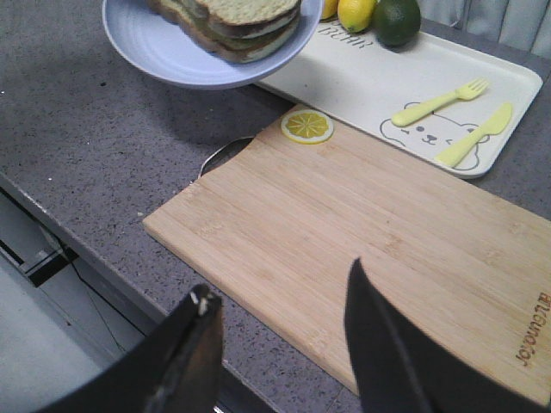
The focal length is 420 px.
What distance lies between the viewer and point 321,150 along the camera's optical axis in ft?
1.472

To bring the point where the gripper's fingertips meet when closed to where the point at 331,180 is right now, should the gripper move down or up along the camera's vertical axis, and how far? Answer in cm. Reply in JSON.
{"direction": "up", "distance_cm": 4.8}

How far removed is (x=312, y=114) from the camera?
19.01 inches

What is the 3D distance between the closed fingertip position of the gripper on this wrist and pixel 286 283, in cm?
22.5

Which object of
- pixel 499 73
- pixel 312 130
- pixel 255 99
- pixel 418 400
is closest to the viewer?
pixel 418 400

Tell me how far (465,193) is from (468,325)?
0.467ft

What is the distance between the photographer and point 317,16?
1.414 ft

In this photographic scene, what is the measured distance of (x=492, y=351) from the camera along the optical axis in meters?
0.305

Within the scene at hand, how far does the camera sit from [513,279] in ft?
1.138

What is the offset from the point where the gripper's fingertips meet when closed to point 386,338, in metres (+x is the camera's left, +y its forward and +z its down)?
(-0.019, -0.034, -0.005)

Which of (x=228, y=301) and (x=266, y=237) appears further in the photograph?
(x=266, y=237)

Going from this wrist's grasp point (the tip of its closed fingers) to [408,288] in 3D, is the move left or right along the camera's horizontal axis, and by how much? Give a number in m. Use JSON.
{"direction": "right", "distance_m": 0.105}

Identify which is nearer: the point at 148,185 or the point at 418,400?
the point at 418,400

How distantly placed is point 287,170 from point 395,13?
32.1 cm

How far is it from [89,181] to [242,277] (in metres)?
0.200

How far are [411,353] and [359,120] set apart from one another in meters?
0.454

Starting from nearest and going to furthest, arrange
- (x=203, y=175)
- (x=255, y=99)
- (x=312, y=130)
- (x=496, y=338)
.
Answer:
1. (x=496, y=338)
2. (x=203, y=175)
3. (x=312, y=130)
4. (x=255, y=99)

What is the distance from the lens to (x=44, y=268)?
0.627 m

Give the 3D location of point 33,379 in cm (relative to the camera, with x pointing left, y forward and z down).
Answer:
(61.9, 110.3, 47.1)

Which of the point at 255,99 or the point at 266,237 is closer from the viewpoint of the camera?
the point at 266,237

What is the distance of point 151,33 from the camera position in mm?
463

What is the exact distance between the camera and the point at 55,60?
57.9cm

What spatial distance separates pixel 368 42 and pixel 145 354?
63.7 cm

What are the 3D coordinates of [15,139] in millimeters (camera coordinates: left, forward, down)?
(282, 469, -62)

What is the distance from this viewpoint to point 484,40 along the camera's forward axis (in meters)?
0.666

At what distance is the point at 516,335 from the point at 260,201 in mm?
229

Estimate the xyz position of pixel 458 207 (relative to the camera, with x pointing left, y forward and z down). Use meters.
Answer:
(-0.173, 0.398, 0.011)
